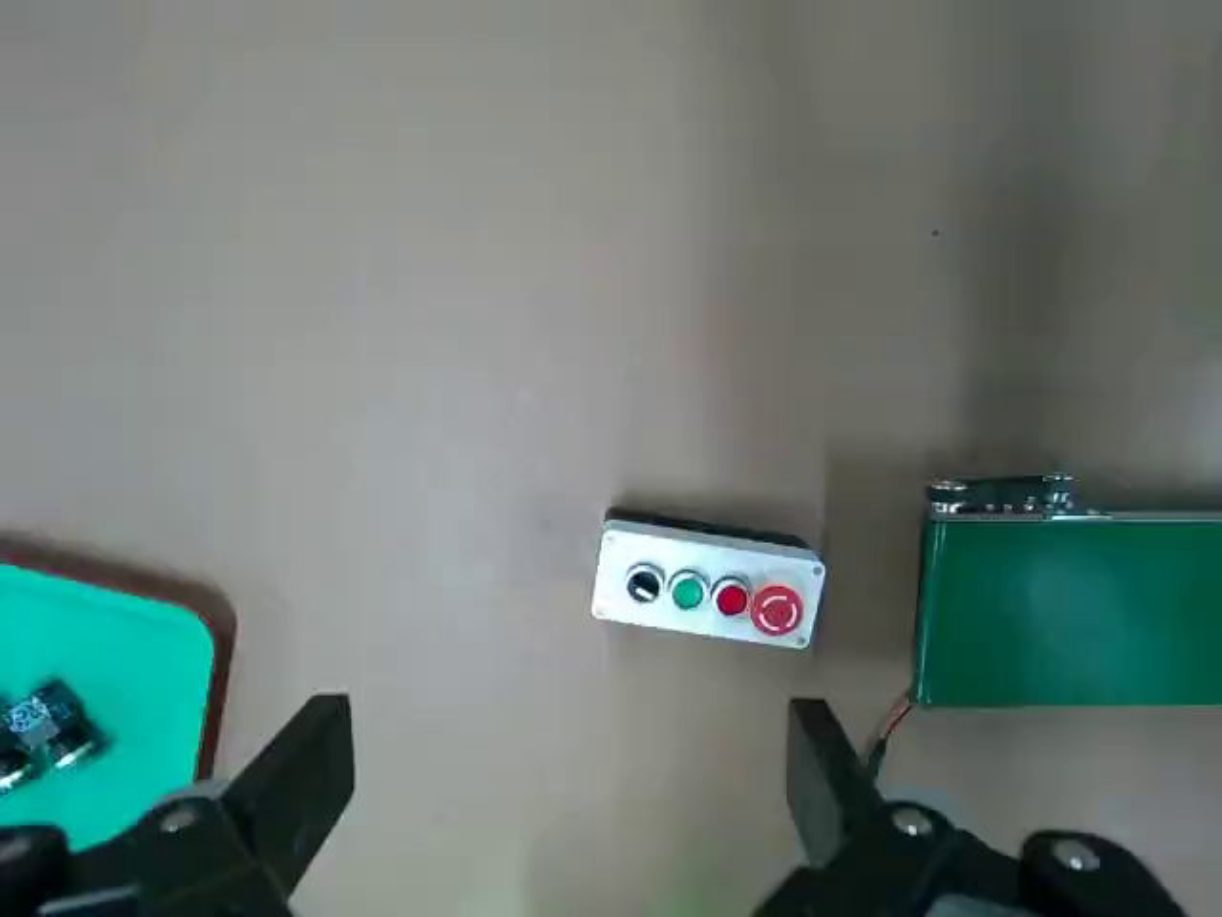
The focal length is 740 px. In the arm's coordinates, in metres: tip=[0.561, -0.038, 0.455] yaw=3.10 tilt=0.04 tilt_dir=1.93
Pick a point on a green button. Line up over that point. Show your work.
Green button: at (690, 591)
Where the gripper would land: (603, 437)
Error right in the picture ~ 0.064 m
Error up in the picture ~ -0.106 m
Picture right, in the arm's axes = (cos(yaw), sin(yaw)) = (cos(3.10), sin(3.10)) = (-0.999, 0.042)
Picture up, in the arm's axes = (-sin(yaw), cos(yaw)) = (-0.042, -0.999)
Move = error right * picture right + error up * picture up = 0.064 * (-0.999, 0.042) + (-0.106) * (-0.042, -0.999) = (-0.059, 0.109) m
Goal = tip + move = (0.561, -0.038) + (-0.059, 0.109) = (0.502, 0.071) m
Length of the move = sqrt((-0.059)**2 + 0.109**2) = 0.124 m
Lined up before moving (within 0.02 m)? 0.124 >= 0.02, so no
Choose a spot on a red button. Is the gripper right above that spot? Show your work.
Red button: at (778, 606)
Where the gripper would land: (603, 437)
Error right in the picture ~ 0.128 m
Error up in the picture ~ -0.115 m
Picture right, in the arm's axes = (cos(yaw), sin(yaw)) = (cos(3.10), sin(3.10)) = (-0.999, 0.042)
Picture up, in the arm's axes = (-sin(yaw), cos(yaw)) = (-0.042, -0.999)
Move = error right * picture right + error up * picture up = 0.128 * (-0.999, 0.042) + (-0.115) * (-0.042, -0.999) = (-0.123, 0.120) m
Goal = tip + move = (0.561, -0.038) + (-0.123, 0.120) = (0.438, 0.082) m
Length of the move = sqrt((-0.123)**2 + 0.120**2) = 0.172 m
Lined up (within 0.02 m)? 0.172 >= 0.02, so no
